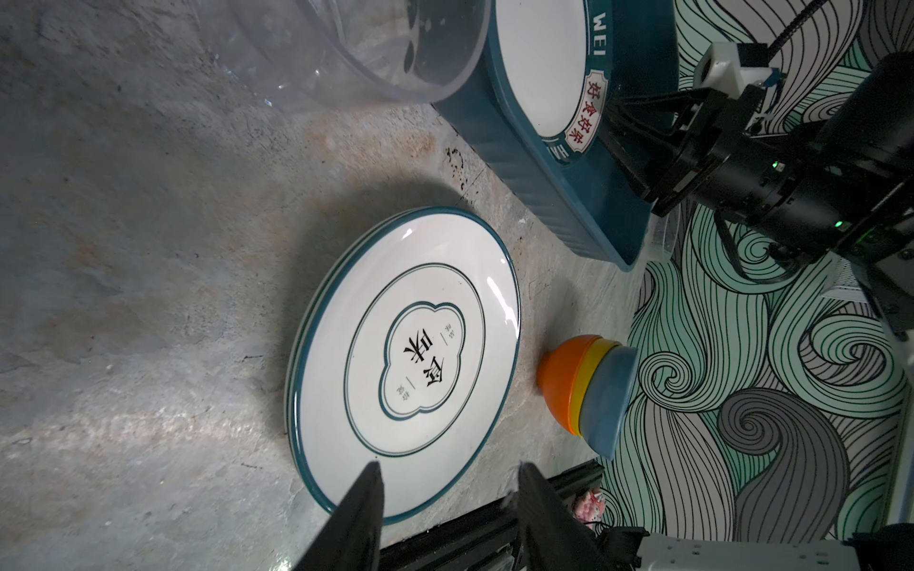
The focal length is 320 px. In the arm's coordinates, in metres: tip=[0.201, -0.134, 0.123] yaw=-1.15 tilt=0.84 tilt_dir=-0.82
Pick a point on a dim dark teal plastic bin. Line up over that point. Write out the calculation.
Dim dark teal plastic bin: pixel (569, 187)
Going straight down, the gripper lands at: (309, 376)
Offset right in the image ≈ 0.168 m
Offset up in the image ≈ 0.089 m
Image right, in the arm's axes = (cos(yaw), sin(yaw)) = (cos(-1.15), sin(-1.15)) = (0.408, -0.913)
Image up, in the arm's axes = (-sin(yaw), cos(yaw)) = (0.913, 0.408)
Move = offset right * image right + offset up * image up = 0.168 * (0.408, -0.913) + 0.089 * (0.913, 0.408) = (0.150, -0.117) m
Target = tip + move = (0.201, -0.134) + (0.150, -0.117) = (0.351, -0.251) m
Distance to move = sqrt(0.150^2 + (-0.117)^2) = 0.190 m
Lined up already (within 0.02 m)? 0.190 >= 0.02, so no
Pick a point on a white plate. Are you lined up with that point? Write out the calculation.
White plate: pixel (404, 355)
Going straight down, the gripper lands at: (309, 376)
Offset right in the image ≈ 0.072 m
Offset up in the image ≈ -0.017 m (as if seen from straight overhead; perspective puts the point's pixel above the landing spot)
Image right, in the arm's axes = (cos(yaw), sin(yaw)) = (cos(-1.15), sin(-1.15)) = (0.408, -0.913)
Image up, in the arm's axes = (-sin(yaw), cos(yaw)) = (0.913, 0.408)
Move = offset right * image right + offset up * image up = 0.072 * (0.408, -0.913) + (-0.017) * (0.913, 0.408) = (0.014, -0.073) m
Target = tip + move = (0.201, -0.134) + (0.014, -0.073) = (0.215, -0.207) m
Distance to move = sqrt(0.014^2 + (-0.073)^2) = 0.074 m
Lined up (within 0.02 m)? 0.074 >= 0.02, so no
